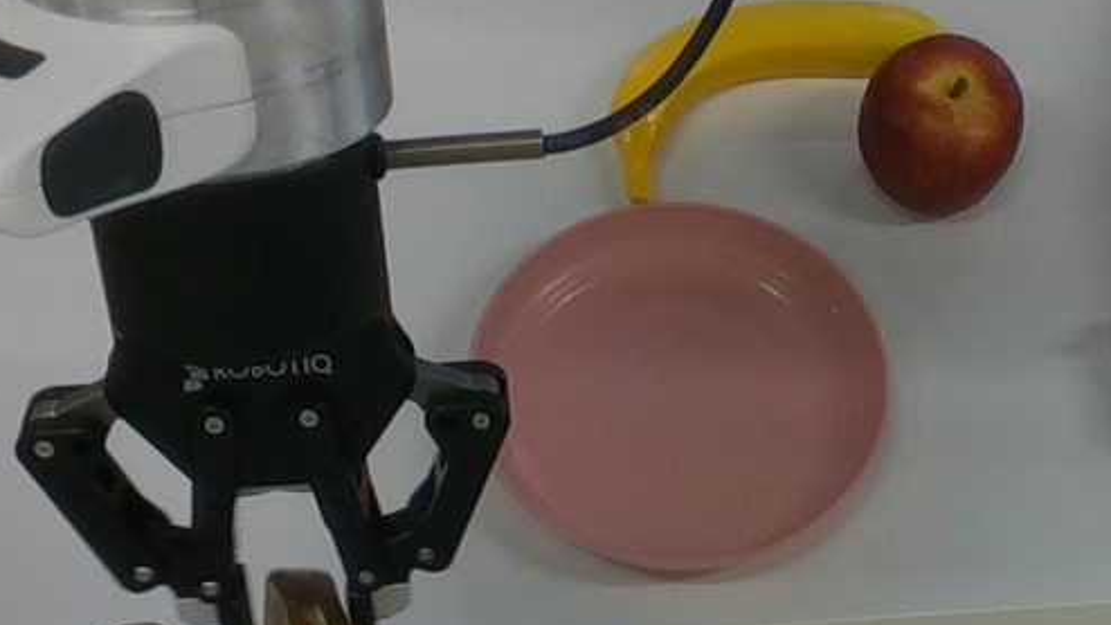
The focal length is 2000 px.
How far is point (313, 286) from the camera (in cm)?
50.9
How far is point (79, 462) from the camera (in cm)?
55.4
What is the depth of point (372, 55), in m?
0.490
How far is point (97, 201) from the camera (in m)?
0.454
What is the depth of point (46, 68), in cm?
45.0
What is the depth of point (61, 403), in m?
0.557
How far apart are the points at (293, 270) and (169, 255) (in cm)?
3.0
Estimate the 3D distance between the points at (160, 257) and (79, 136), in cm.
5.9
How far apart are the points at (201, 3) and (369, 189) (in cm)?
7.7
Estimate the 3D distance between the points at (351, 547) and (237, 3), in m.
0.172
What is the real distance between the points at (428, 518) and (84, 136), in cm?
16.5
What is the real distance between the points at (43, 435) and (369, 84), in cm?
13.9
